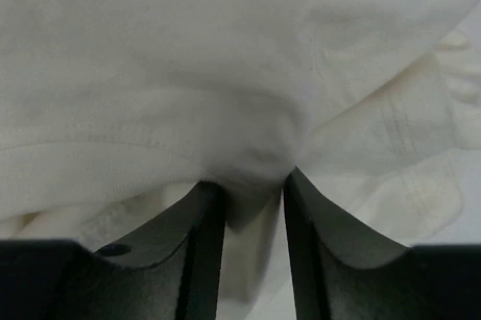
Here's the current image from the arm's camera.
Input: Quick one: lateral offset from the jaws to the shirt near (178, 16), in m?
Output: left: 0.023 metres
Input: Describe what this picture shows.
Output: A close-up of pale, off-white stitched cloth lying in folds, with two black gripper fingers at the bottom closing around part of it.
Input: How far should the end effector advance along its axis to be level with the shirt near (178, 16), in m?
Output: approx. 0.023 metres
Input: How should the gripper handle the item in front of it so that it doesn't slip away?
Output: Pinch a thick fold firmly between the jaws and lift slowly, letting the rest hang freely.
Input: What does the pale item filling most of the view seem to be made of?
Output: Soft woven or knitted fabric
